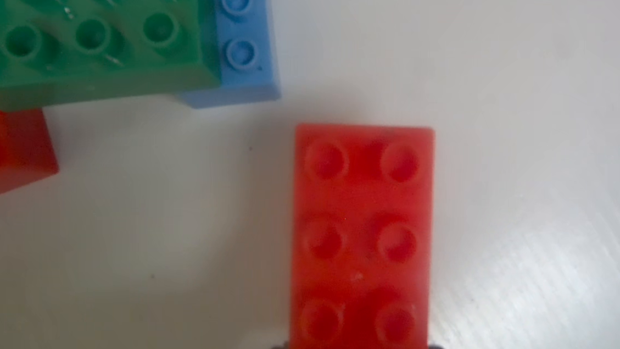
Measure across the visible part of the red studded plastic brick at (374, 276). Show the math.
True size: about 3.1 cm
Endpoints: (292, 273), (428, 278)
Apparent size = sqrt((428 - 292)^2 + (278 - 273)^2) = 136 px
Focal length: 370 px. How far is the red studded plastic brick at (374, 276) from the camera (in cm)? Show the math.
Distance = focal length * true size / apparent size = 370 * 3.1 / 136 = 8.4 cm
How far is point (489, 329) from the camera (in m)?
0.130
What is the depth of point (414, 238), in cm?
8.3
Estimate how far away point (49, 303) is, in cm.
12.1
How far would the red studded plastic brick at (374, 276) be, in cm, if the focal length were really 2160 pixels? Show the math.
Distance = focal length * true size / apparent size = 2160 * 3.1 / 136 = 49.2 cm
